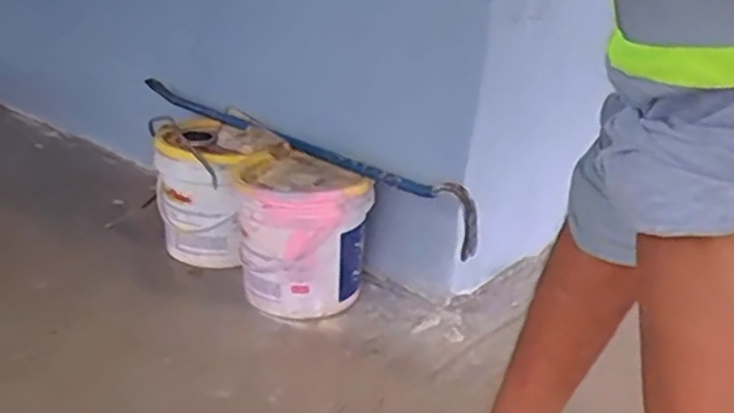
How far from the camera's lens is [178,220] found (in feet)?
3.680

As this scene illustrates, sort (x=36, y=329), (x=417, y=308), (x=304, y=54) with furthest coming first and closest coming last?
1. (x=304, y=54)
2. (x=417, y=308)
3. (x=36, y=329)

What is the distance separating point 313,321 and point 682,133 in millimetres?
824

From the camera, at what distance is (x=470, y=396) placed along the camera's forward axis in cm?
89.5

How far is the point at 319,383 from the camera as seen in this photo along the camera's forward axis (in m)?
0.904

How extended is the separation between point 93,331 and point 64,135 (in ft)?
2.568

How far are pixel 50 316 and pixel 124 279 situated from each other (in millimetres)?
155

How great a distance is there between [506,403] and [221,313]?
1.788ft

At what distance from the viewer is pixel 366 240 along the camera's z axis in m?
1.072

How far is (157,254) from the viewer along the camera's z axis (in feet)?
3.921

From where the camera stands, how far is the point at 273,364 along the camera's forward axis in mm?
945

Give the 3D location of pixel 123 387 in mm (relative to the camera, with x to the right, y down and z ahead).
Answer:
(-292, 217, 882)

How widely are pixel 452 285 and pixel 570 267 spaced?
54.4 centimetres

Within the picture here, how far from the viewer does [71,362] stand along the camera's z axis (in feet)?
3.028

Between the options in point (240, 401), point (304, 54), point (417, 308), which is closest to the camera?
point (240, 401)

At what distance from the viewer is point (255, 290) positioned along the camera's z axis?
1015 mm

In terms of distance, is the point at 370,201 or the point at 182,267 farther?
the point at 182,267

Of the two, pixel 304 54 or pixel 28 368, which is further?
pixel 304 54

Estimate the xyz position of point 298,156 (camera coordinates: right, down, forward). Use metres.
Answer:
(-0.103, -0.075, 1.106)

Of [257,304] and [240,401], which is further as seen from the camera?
[257,304]

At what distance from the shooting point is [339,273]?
1034mm

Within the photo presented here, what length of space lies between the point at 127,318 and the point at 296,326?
233 mm

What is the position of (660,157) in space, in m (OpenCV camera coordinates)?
(0.106, -0.018, 0.264)
